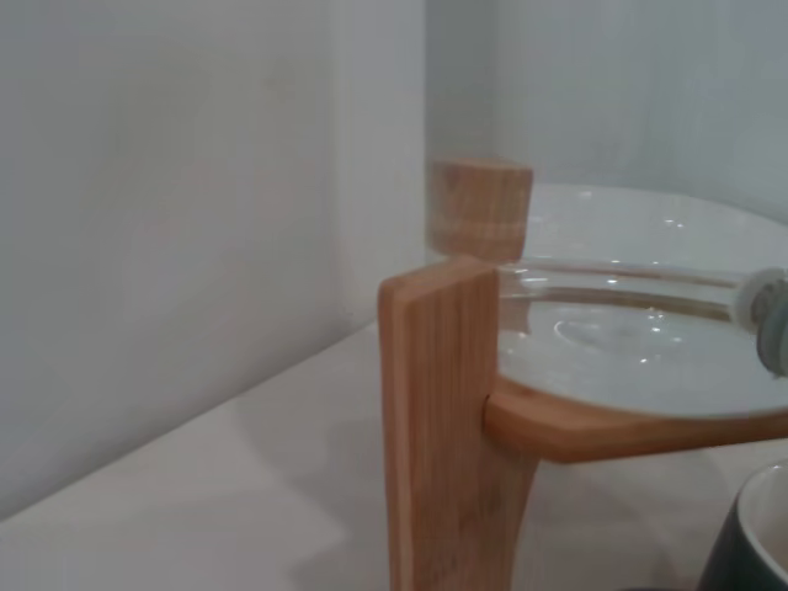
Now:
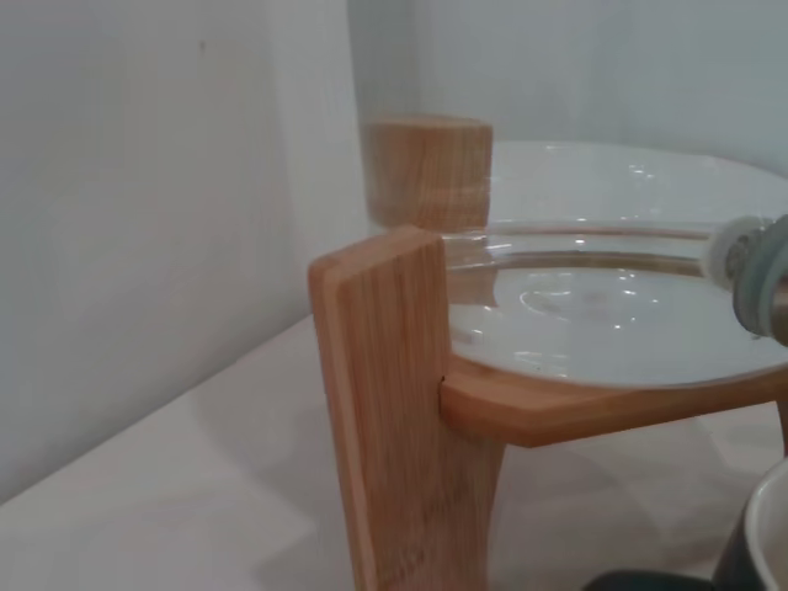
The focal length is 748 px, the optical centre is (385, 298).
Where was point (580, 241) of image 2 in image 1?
[613, 281]
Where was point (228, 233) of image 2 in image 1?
[278, 255]
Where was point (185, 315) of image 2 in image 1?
[233, 329]
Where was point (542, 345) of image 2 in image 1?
[578, 373]
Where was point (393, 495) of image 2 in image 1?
[434, 500]
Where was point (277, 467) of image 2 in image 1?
[313, 477]
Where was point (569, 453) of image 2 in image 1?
[590, 484]
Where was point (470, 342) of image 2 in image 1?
[512, 365]
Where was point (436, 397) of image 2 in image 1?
[480, 412]
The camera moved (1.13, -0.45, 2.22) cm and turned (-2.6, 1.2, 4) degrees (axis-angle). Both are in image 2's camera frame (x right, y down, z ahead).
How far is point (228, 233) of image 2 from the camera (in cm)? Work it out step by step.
In image 1: (278, 255)
Lens distortion: small
Without the rotation = (278, 255) rotated by (2.6, -1.2, -4) degrees = (258, 229)
Shift in x = 258 - 228 = 30 px
Pixels from centre = 258 - 385 = -127 px
Depth = (focal length * move right - pixels from centre * move ahead) / shift = (748 * 1.13 - (-127) * 2.22) / 30 = (845.24 - (-281.94)) / 30 = 1127.18 / 30 = 37.6 cm
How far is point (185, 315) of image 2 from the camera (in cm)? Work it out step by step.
In image 1: (233, 329)
Lens distortion: small
Without the rotation = (233, 329) rotated by (2.6, -1.2, -4) degrees = (218, 306)
Shift in x = 218 - 185 = 33 px
Pixels from centre = 218 - 385 = -167 px
Depth = (focal length * move right - pixels from centre * move ahead) / shift = (748 * 1.13 - (-167) * 2.22) / 33 = (845.24 - (-370.74)) / 33 = 1215.98 / 33 = 36.8 cm
